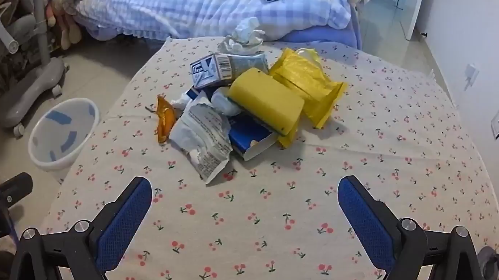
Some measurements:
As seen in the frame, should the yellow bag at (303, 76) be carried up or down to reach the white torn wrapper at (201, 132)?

Down

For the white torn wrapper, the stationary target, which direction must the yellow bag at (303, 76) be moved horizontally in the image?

Left

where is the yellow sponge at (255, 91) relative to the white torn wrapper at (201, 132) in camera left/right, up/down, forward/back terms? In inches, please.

2.6 inches right, 1.9 inches up, 0.5 inches back

